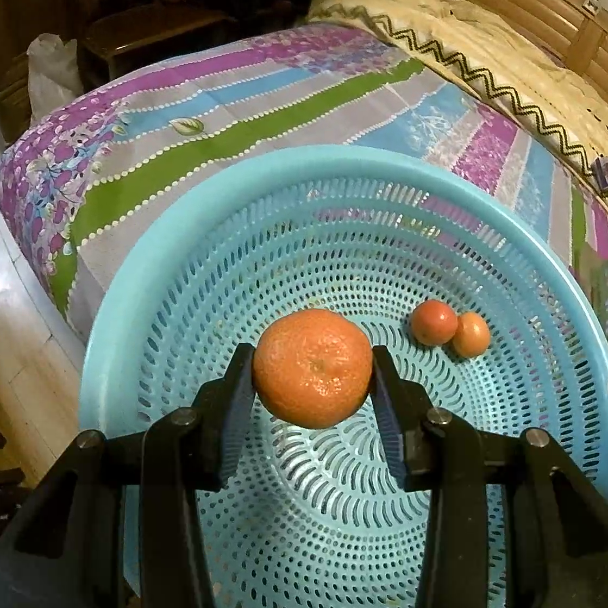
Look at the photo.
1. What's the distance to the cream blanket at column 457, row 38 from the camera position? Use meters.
0.653 m
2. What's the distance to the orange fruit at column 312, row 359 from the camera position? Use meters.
0.098 m
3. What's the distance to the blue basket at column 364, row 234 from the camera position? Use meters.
0.271 m
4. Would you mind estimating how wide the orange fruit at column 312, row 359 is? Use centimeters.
3.8 cm
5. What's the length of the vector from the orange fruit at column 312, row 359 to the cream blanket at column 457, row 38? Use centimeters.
91.2 cm
